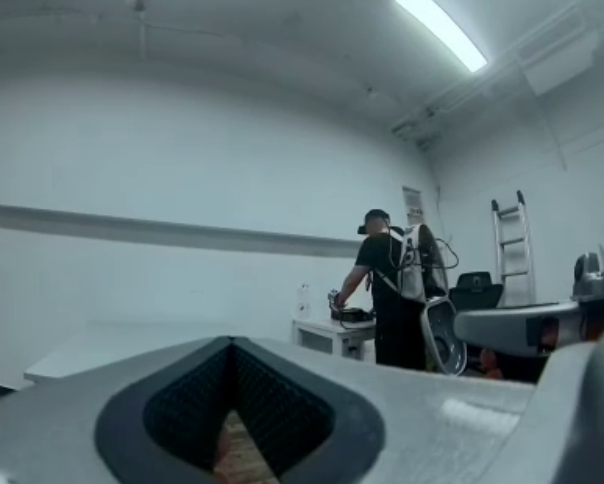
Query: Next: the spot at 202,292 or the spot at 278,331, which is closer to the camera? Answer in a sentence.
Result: For the spot at 202,292 versus the spot at 278,331, closer to the camera is the spot at 202,292.
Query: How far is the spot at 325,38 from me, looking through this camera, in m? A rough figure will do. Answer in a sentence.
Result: The spot at 325,38 appears at a camera distance of 1.8 meters.
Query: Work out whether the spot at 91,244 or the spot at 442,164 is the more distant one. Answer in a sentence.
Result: Seen from the camera, of the spot at 91,244 and the spot at 442,164 the further one is the spot at 442,164.
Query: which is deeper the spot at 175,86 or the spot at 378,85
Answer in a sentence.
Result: Of the two, the spot at 175,86 and the spot at 378,85, the farther is the spot at 378,85.
